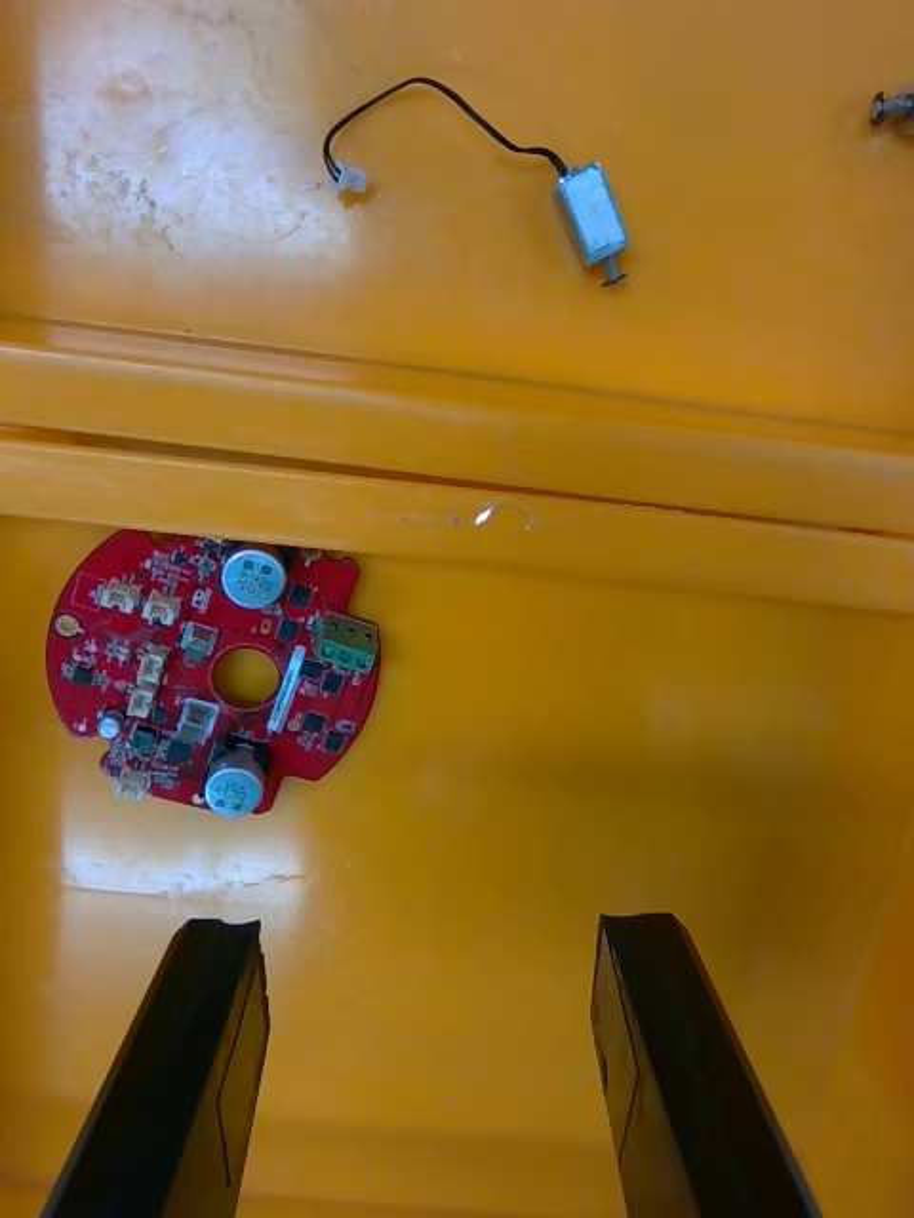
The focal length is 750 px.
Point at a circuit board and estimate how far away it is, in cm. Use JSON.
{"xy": [138, 644], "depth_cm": 20.7}
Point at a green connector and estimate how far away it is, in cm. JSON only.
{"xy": [347, 644], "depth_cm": 20.3}
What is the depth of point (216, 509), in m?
0.15
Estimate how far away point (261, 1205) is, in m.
0.28
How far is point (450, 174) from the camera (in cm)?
18.6
